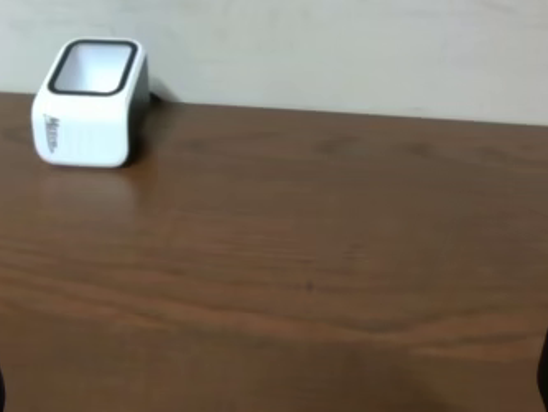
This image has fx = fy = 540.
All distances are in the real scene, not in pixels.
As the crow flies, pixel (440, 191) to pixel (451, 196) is one centimetre.
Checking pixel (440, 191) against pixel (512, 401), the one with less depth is pixel (512, 401).
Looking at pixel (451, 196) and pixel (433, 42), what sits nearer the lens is pixel (451, 196).
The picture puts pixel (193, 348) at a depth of thirty-two centimetres.
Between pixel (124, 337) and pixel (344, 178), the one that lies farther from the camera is pixel (344, 178).
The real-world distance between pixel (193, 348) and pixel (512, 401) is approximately eighteen centimetres.
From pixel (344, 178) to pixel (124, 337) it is twenty-five centimetres.
